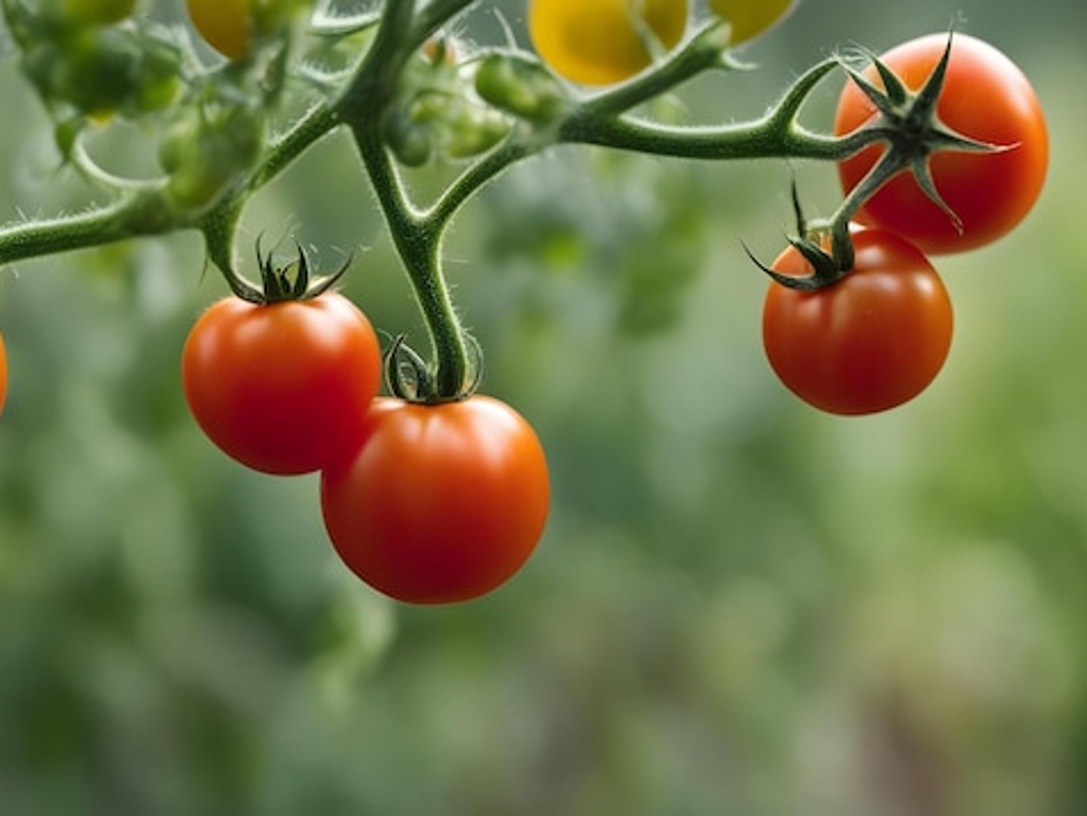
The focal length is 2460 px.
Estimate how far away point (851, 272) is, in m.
0.33
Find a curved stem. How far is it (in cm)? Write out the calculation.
Pixel: (420, 267)
Edges: (368, 128), (463, 395)
Span in pixels = sqrt((463 - 368)^2 + (395 - 128)^2) = 283 px
Physical span ≈ 3.8 cm
Depth = focal length * physical span / span in pixels = 2460 * 3.8 / 283 = 33.0 cm
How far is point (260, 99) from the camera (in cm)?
30.3
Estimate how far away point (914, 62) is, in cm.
33.8
